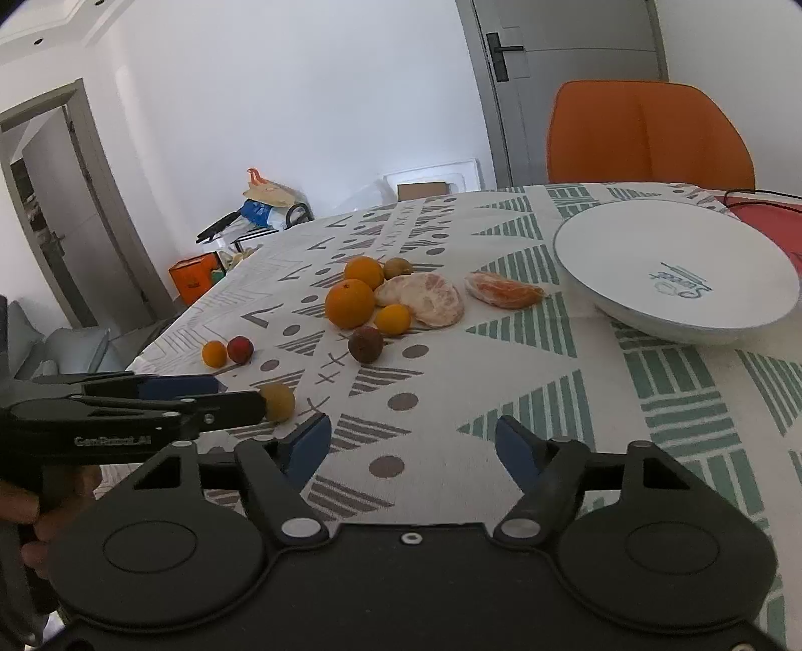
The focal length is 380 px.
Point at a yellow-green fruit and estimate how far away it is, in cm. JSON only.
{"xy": [276, 402], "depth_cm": 22.8}
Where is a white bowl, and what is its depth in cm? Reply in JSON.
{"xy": [676, 270], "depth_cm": 25.3}
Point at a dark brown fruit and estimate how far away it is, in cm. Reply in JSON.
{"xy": [366, 343], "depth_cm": 25.8}
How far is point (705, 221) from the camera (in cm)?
25.7
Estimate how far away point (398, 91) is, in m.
1.461
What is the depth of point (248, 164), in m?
1.829
